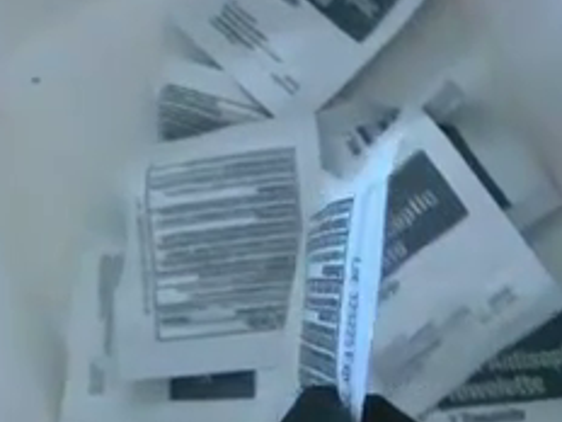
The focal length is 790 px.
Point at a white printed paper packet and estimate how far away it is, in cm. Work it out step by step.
Location: (204, 100)
Edge pixels: (157, 102), (241, 88)
Apparent size = √((241 − 157)² + (102 − 88)²) = 85 px
Real size ≈ 2.1 cm
Distance = focal length × real size ÷ apparent size = 790 × 2.1 ÷ 85 = 19.5 cm
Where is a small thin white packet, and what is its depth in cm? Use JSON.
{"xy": [306, 13], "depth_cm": 19.2}
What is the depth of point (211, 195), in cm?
18.1
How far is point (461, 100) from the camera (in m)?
0.178
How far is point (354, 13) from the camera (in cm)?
18.9
